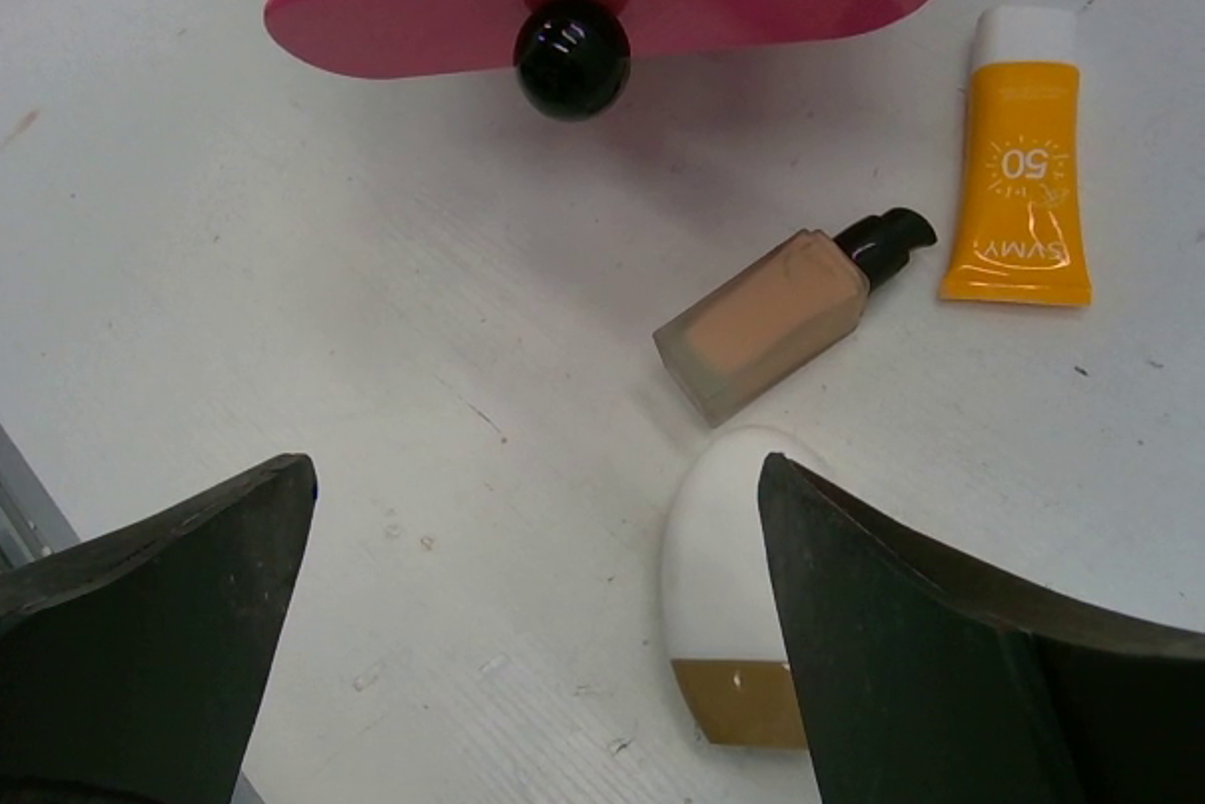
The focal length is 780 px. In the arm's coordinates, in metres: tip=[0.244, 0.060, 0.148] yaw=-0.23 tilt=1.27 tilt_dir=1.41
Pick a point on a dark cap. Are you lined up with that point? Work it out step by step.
Dark cap: pixel (884, 246)
Spot straight below the gripper: (637, 578)
Error right in the picture: about 0.092 m
Error up in the picture: about 0.104 m
Picture right, in the arm's axes = (cos(yaw), sin(yaw)) = (cos(-0.23), sin(-0.23)) = (0.974, -0.228)
Picture up, in the arm's axes = (-sin(yaw), cos(yaw)) = (0.228, 0.974)
Move = error right * picture right + error up * picture up = 0.092 * (0.974, -0.228) + 0.104 * (0.228, 0.974) = (0.113, 0.080) m
Target = tip + move = (0.244, 0.060) + (0.113, 0.080) = (0.357, 0.140) m
Length of the move = sqrt(0.113^2 + 0.080^2) = 0.138 m
Lined up (within 0.02 m)? 0.138 >= 0.02, so no
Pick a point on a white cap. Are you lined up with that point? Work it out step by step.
White cap: pixel (1026, 36)
Spot straight below the gripper: (637, 578)
Error right in the picture: about 0.152 m
Error up in the picture: about 0.185 m
Picture right, in the arm's axes = (cos(yaw), sin(yaw)) = (cos(-0.23), sin(-0.23)) = (0.974, -0.228)
Picture up, in the arm's axes = (-sin(yaw), cos(yaw)) = (0.228, 0.974)
Move = error right * picture right + error up * picture up = 0.152 * (0.974, -0.228) + 0.185 * (0.228, 0.974) = (0.190, 0.146) m
Target = tip + move = (0.244, 0.060) + (0.190, 0.146) = (0.434, 0.206) m
Length of the move = sqrt(0.190^2 + 0.146^2) = 0.240 m
Lined up (within 0.02 m)? 0.240 >= 0.02, so no
